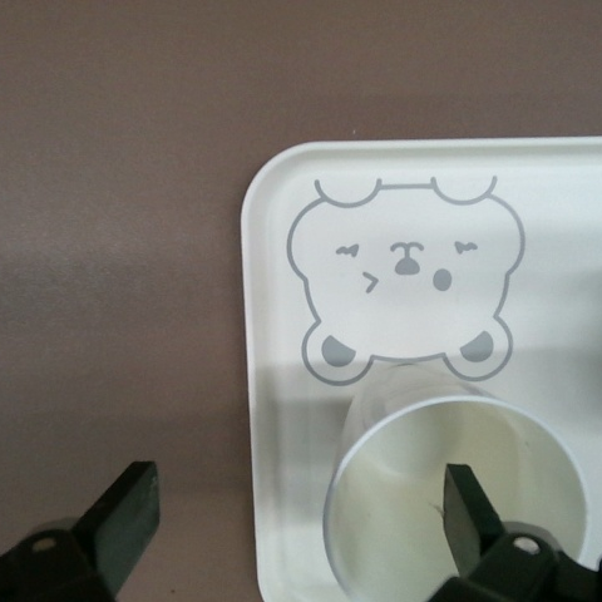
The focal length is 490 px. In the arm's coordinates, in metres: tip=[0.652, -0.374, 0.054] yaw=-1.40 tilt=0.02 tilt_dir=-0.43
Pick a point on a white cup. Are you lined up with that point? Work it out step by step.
White cup: pixel (418, 420)
Where the gripper would land: (307, 435)
Gap right in the picture ~ 0.050 m
Gap up in the picture ~ 0.007 m
Picture right, in the arm's axes = (cos(yaw), sin(yaw)) = (cos(-1.40), sin(-1.40)) = (0.170, -0.985)
Picture up, in the arm's axes = (-sin(yaw), cos(yaw)) = (0.985, 0.170)
Move = gap right * picture right + gap up * picture up = 0.050 * (0.170, -0.985) + 0.007 * (0.985, 0.170) = (0.015, -0.048) m
Target = tip + move = (0.652, -0.374) + (0.015, -0.048) = (0.667, -0.422) m
Length of the move = sqrt(0.015**2 + (-0.048)**2) = 0.050 m
Lined up (within 0.02 m)? 0.050 >= 0.02, so no
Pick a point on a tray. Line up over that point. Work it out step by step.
Tray: pixel (591, 241)
Where the gripper would land: (307, 435)
Gap right in the picture ~ 0.127 m
Gap up in the picture ~ 0.085 m
Picture right, in the arm's axes = (cos(yaw), sin(yaw)) = (cos(-1.40), sin(-1.40)) = (0.170, -0.985)
Picture up, in the arm's axes = (-sin(yaw), cos(yaw)) = (0.985, 0.170)
Move = gap right * picture right + gap up * picture up = 0.127 * (0.170, -0.985) + 0.085 * (0.985, 0.170) = (0.105, -0.111) m
Target = tip + move = (0.652, -0.374) + (0.105, -0.111) = (0.757, -0.485) m
Length of the move = sqrt(0.105**2 + (-0.111)**2) = 0.153 m
Lined up already (within 0.02 m)? 0.153 >= 0.02, so no
